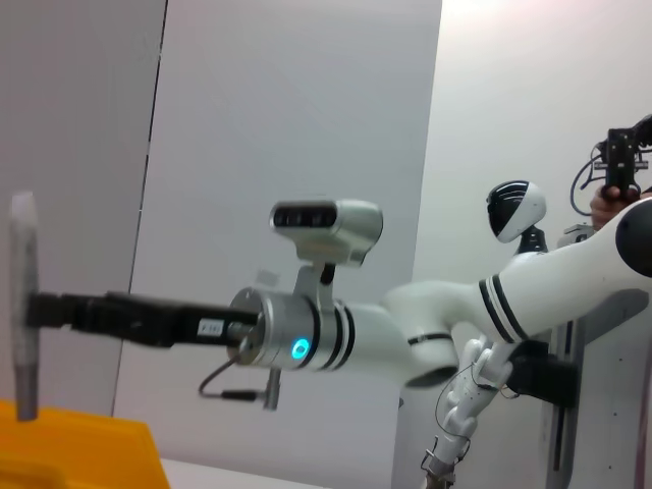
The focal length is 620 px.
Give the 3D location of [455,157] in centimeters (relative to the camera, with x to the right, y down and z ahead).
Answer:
(55.0, -36.2, 250.4)

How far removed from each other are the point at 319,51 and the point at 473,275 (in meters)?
1.737

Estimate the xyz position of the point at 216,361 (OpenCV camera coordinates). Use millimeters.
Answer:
(-145, 161, 877)

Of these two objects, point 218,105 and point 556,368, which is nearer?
point 218,105

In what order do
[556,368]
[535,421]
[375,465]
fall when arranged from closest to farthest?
[375,465], [556,368], [535,421]

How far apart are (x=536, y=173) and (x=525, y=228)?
1.690 feet

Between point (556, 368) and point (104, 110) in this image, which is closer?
point (104, 110)

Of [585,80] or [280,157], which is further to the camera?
[585,80]

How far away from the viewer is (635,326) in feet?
6.131

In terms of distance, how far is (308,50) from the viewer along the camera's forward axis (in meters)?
0.891

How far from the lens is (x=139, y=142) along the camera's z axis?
2.897ft

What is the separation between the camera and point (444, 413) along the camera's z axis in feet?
6.850

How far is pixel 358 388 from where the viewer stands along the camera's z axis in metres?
0.861

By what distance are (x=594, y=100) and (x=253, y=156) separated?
2.033m

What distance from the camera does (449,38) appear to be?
2.506m

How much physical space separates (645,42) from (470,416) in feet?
5.499

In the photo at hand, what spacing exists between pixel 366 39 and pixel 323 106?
0.367 ft

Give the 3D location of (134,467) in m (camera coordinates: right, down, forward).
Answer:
(-0.164, 0.196, 0.557)

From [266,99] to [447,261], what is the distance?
67.71 inches

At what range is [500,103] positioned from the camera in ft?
8.156

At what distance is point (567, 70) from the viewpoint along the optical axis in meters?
2.481

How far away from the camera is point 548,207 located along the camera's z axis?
249.2 centimetres

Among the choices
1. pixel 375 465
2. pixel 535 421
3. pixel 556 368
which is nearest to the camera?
pixel 375 465
